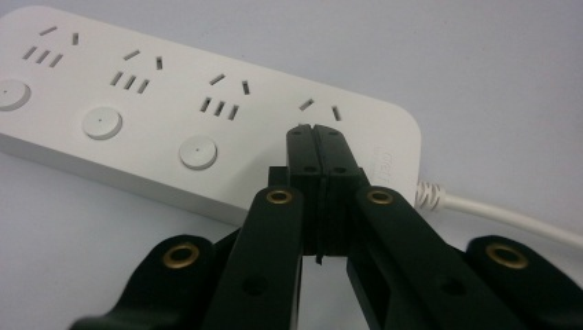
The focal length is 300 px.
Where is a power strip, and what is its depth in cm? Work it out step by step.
Pixel: (154, 116)
Endpoints: (179, 207), (221, 57)
Size in pixels = √((221 − 179)² + (207 − 57)²) = 156 px
Actual size ≈ 7.2 cm
Depth = focal length × actual size ÷ size in pixels = 300 × 7.2 ÷ 156 = 13.8 cm
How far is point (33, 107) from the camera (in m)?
0.124
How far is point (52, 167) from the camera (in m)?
0.143
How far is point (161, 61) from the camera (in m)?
0.138
